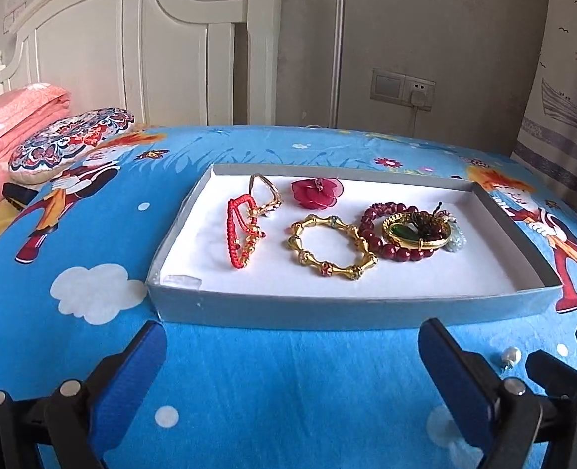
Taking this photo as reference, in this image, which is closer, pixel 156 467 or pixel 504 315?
pixel 156 467

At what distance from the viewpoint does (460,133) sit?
29.26 inches

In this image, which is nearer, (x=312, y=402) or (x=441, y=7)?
(x=312, y=402)

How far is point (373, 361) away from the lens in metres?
0.16

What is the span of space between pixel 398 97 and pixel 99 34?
38.97 inches

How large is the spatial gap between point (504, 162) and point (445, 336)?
1.900ft

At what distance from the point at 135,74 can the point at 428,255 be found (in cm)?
98.5

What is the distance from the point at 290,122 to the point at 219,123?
0.685ft

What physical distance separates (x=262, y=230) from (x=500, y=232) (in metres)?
0.23

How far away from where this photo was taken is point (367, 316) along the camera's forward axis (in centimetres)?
16.6

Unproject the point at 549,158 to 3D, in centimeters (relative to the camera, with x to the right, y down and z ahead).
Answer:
(51.7, -15.3, 43.2)

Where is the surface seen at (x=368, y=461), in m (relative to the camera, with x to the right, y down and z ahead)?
(0.037, 0.106, 0.111)

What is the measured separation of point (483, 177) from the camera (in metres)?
0.40

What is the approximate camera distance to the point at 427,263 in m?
0.23

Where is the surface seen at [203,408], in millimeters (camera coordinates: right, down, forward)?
(-43, 87, 132)

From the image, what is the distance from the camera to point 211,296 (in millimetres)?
156

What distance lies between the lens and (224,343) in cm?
16.6

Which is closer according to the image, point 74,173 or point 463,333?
point 463,333

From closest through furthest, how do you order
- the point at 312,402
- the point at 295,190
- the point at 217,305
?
the point at 312,402
the point at 217,305
the point at 295,190

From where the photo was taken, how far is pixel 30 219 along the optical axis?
25.8 cm

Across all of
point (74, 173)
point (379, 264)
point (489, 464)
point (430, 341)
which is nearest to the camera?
point (489, 464)

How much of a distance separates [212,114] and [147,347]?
0.86 metres

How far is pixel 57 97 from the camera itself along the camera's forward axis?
2.682 ft
